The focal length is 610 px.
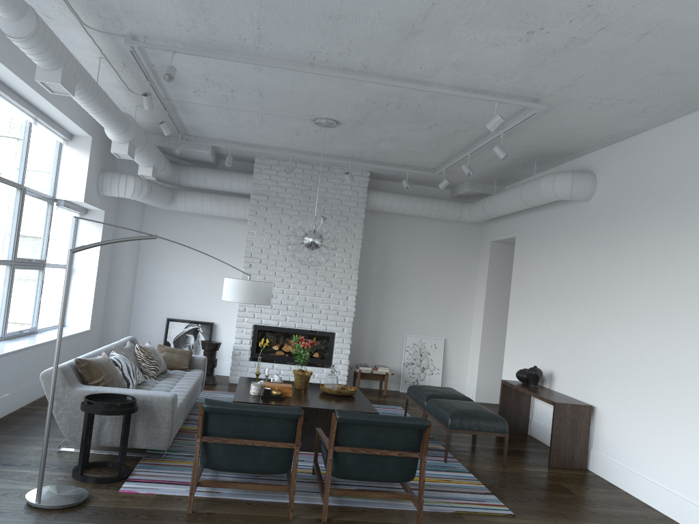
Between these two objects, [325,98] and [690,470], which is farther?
[325,98]

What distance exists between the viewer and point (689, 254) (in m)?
4.80

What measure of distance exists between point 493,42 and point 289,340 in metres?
5.54

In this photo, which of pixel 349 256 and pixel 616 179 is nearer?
pixel 616 179

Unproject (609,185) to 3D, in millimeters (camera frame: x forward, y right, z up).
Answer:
(6087, 2612, 765)

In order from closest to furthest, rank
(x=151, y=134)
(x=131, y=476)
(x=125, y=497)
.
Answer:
(x=125, y=497) → (x=131, y=476) → (x=151, y=134)

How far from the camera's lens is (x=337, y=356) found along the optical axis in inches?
341

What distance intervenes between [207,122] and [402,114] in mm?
2444

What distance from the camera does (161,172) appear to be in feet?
26.0

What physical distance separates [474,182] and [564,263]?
7.78 ft

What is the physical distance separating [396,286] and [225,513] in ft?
19.5

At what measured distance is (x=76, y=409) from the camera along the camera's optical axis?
4.44m

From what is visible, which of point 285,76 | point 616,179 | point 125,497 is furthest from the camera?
point 616,179

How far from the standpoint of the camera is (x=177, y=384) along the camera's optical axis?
5.81m

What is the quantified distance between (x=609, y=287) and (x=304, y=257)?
119 inches

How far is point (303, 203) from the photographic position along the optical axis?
8662 millimetres

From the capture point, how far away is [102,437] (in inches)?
176

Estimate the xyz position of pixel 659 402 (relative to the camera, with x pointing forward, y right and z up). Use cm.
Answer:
(497, 254, -115)

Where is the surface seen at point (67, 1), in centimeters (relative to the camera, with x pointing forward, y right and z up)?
(412, -192, 178)

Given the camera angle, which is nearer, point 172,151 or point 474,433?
point 474,433

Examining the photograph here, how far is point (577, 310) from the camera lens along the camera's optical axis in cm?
642

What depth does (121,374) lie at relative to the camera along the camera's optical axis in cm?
529

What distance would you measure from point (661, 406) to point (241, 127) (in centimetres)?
515
